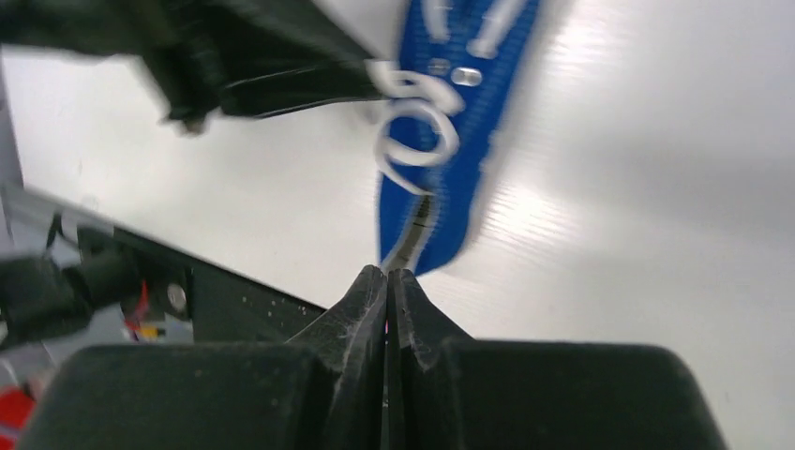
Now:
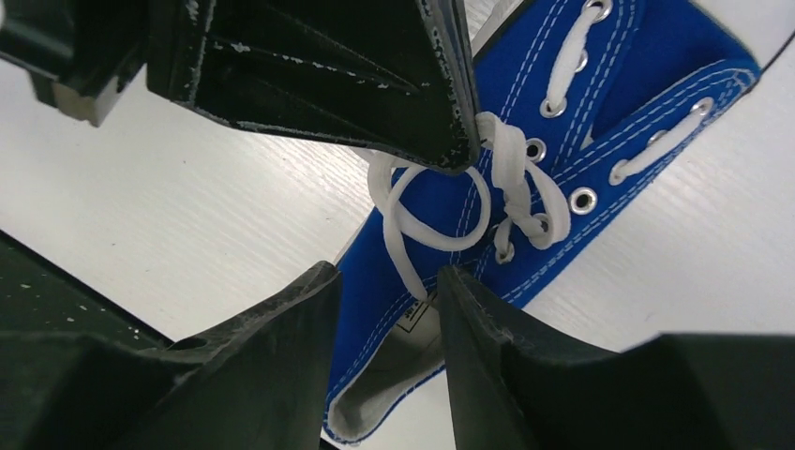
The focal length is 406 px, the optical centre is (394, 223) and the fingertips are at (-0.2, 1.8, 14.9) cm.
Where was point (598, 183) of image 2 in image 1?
[470, 60]
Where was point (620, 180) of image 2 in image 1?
[482, 51]
